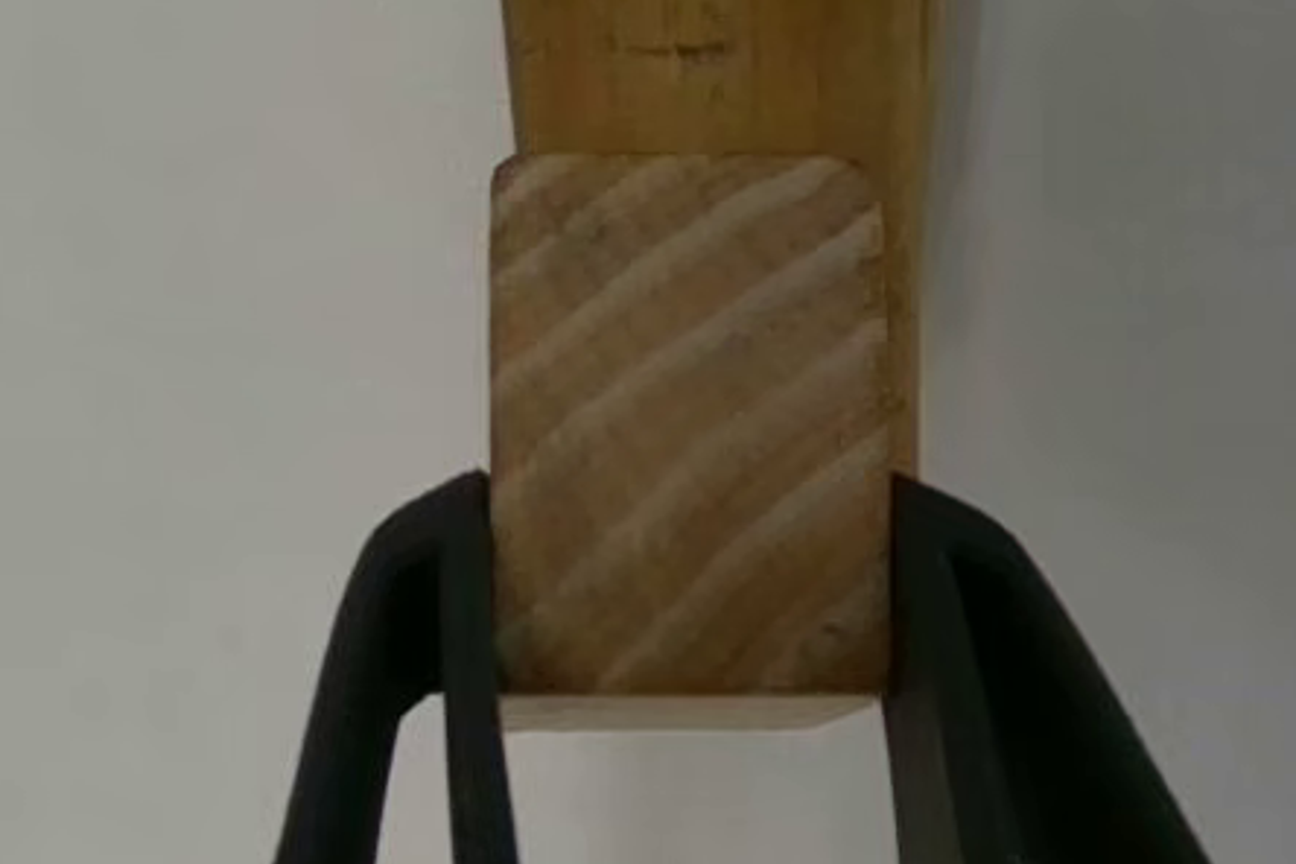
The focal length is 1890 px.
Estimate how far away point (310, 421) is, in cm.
19.9
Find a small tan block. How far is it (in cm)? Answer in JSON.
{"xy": [687, 267], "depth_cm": 11.7}
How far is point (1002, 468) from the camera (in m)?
0.190
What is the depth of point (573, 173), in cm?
11.7
